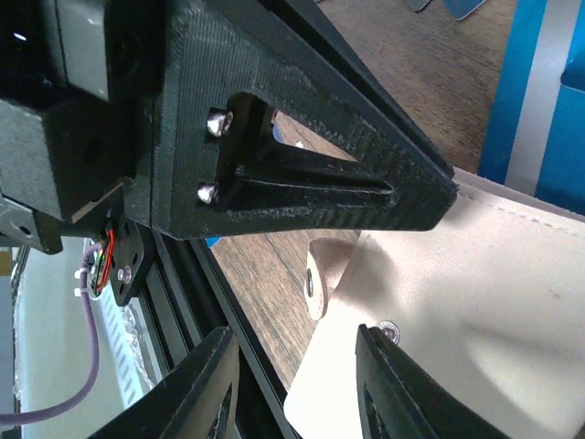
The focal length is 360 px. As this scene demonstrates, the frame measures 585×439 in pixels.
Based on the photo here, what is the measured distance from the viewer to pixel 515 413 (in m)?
0.09

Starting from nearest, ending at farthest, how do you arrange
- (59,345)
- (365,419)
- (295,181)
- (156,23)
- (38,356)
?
1. (156,23)
2. (365,419)
3. (295,181)
4. (59,345)
5. (38,356)

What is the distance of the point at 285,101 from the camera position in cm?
7.7

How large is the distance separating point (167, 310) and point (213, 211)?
0.616 feet

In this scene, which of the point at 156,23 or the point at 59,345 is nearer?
the point at 156,23

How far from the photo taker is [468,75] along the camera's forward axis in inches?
4.88

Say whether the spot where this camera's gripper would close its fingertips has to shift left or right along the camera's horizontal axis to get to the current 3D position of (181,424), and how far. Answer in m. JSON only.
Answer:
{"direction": "left", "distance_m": 0.019}

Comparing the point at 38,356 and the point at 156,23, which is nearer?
the point at 156,23

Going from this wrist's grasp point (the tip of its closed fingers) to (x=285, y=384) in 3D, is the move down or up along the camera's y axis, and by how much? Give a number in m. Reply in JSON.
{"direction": "down", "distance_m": 0.045}

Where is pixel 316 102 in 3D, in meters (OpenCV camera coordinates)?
(0.006, -0.025, 0.078)

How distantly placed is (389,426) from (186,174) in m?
0.07

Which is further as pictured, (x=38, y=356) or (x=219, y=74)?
(x=38, y=356)

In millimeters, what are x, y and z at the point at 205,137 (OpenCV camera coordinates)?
(-20, -19, 84)

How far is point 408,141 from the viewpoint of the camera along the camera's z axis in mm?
89

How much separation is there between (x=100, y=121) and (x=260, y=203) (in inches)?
1.76

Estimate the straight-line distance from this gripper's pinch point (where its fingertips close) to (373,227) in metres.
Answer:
0.04

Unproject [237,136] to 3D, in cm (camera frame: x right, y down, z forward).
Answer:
(-1.4, -2.2, 9.4)

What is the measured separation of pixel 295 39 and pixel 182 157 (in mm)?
38

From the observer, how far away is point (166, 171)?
0.09 m

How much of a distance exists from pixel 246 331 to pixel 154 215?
0.423ft

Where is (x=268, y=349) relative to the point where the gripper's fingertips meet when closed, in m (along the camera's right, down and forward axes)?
(-0.013, 0.032, 0.087)

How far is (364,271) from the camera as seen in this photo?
12.6 centimetres

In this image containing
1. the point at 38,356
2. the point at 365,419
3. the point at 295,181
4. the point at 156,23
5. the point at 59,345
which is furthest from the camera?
the point at 38,356

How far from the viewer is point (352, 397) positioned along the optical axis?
120 mm

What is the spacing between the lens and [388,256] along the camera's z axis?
0.395 feet

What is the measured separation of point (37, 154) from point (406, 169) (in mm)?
79

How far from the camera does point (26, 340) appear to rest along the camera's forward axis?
2.008 ft
